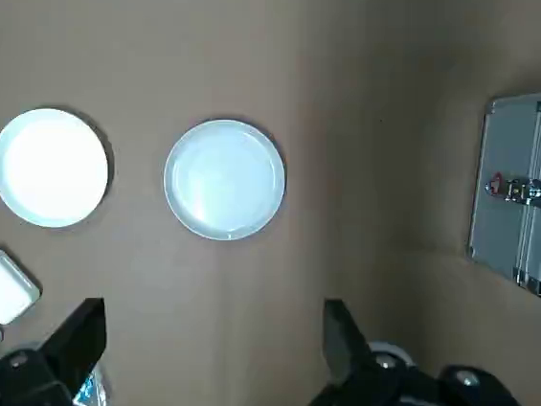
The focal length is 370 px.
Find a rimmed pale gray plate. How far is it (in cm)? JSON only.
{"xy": [223, 178], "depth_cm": 57.9}
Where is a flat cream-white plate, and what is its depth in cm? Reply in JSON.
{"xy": [49, 166], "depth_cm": 57.8}
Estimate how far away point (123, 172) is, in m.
0.586
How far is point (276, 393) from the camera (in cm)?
62.7
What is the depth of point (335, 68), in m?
0.558
